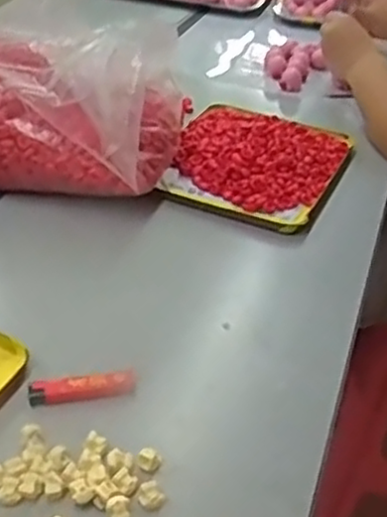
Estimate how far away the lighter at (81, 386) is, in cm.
54.7
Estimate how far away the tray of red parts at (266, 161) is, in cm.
85.7
